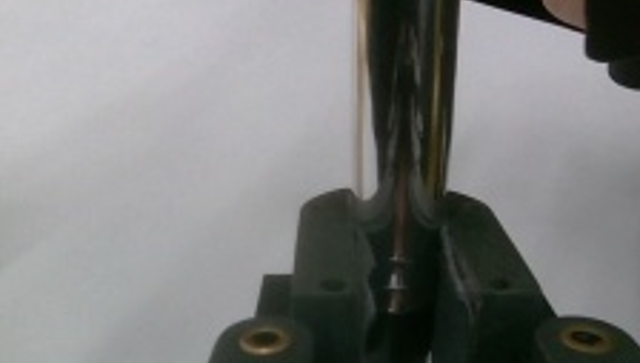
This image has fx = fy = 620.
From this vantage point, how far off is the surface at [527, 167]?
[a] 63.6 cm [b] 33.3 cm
b
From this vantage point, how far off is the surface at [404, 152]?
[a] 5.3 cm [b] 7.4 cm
b
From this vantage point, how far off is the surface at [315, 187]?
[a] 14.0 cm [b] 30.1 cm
b
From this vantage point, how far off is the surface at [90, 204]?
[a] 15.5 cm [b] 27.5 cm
b
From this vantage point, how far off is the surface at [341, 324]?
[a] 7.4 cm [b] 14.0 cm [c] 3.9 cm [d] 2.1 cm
a
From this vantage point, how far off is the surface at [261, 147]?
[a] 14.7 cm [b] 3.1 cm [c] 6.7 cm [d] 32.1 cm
d
